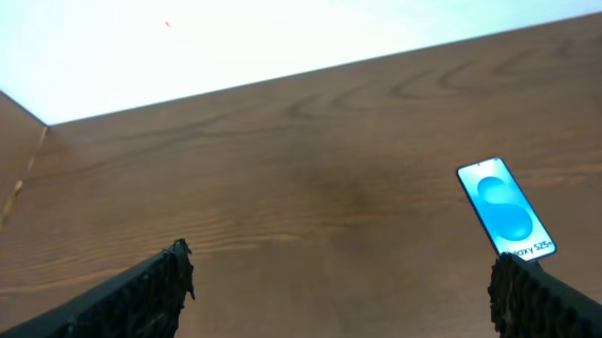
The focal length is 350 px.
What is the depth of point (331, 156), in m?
0.584
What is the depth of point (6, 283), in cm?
52.0
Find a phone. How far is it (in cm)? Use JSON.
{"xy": [518, 235], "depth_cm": 47.1}
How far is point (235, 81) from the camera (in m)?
0.696
